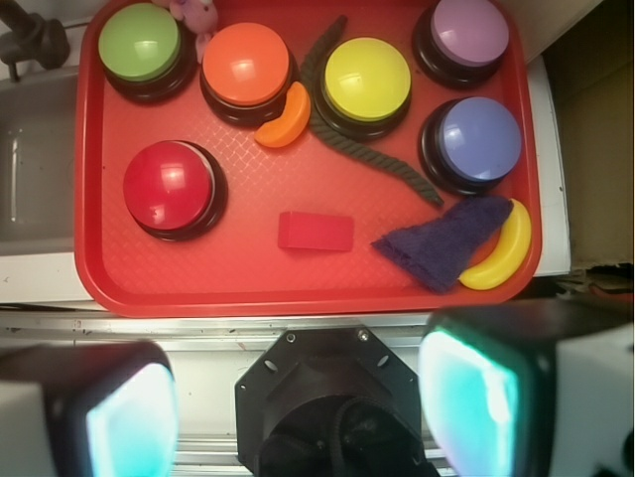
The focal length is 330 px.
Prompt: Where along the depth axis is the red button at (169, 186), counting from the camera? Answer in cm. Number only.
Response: 25.4

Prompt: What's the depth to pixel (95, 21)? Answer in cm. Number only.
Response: 28.1

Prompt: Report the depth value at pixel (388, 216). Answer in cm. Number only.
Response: 28.9

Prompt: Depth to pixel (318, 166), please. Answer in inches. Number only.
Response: 11.4

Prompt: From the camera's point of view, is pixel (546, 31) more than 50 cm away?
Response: No

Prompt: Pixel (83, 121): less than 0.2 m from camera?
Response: No

